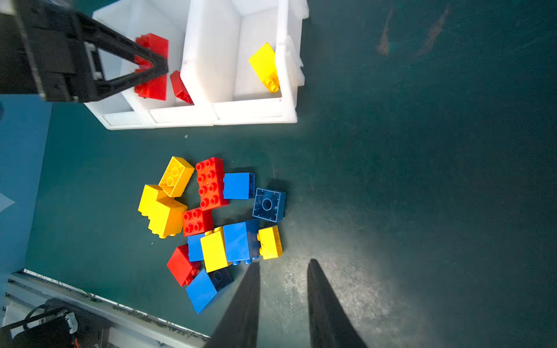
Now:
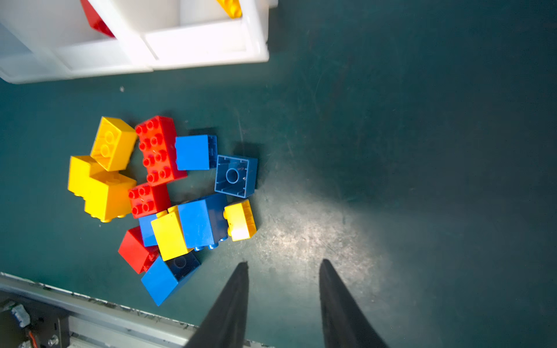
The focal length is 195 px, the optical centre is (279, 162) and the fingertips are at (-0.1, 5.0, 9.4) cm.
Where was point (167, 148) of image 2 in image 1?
[217, 182]
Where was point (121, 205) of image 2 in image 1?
[176, 224]
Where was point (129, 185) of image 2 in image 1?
[183, 209]
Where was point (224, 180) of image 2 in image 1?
[260, 207]
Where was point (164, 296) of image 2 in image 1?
[203, 304]
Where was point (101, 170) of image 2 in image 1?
[165, 196]
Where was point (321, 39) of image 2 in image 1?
[335, 107]
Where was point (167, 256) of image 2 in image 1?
[210, 268]
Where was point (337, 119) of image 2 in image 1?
[348, 164]
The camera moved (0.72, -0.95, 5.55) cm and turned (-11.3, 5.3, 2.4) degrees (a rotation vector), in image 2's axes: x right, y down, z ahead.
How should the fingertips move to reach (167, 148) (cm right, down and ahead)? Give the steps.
Same point in image 1: (217, 182)
Lens distortion: small
Corrected for the turn = (217, 182) rotated by (11.3, -5.3, -2.4) degrees = (197, 146)
Shift in x = 197 - 167 = 30 px
Pixels from centre = 197 - 279 = -82 px
Depth = (focal length × move right - pixels from centre × move ahead) / shift = (195 × 0.72 - (-82) × 5.55) / 30 = (140.4 - (-455.1)) / 30 = 595.5 / 30 = 19.9 cm
Right of the camera = (x - centre x) × depth / focal length = (167 - 279) × 19.9 / 195 = -11.4 cm
Down from the camera = (y - centre y) × depth / focal length = (148 - 162) × 19.9 / 195 = -1.4 cm
From the fingertips = (right, down, depth) - fingertips = (-11.4, -1.4, 19.9) - (-0.1, 5.0, 9.4) = (-11.3, -6.4, 10.5) cm
Between the fingers? no
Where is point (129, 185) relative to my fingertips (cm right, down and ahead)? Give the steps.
Same point in image 1: (183, 209)
Lens distortion: small
Corrected for the turn = (183, 209) rotated by (11.3, -5.3, -2.4) degrees = (164, 175)
Shift in x = 164 - 129 = 35 px
Pixels from centre = 164 - 279 = -115 px
Depth = (focal length × move right - pixels from centre × move ahead) / shift = (195 × 0.72 - (-115) × 5.55) / 35 = (140.4 - (-638.25)) / 35 = 778.65 / 35 = 22.2 cm
Right of the camera = (x - centre x) × depth / focal length = (129 - 279) × 22.2 / 195 = -17.1 cm
Down from the camera = (y - centre y) × depth / focal length = (185 - 162) × 22.2 / 195 = 2.6 cm
From the fingertips = (right, down, depth) - fingertips = (-17.1, 2.6, 22.2) - (-0.1, 5.0, 9.4) = (-17.0, -2.4, 12.8) cm
Between the fingers? no
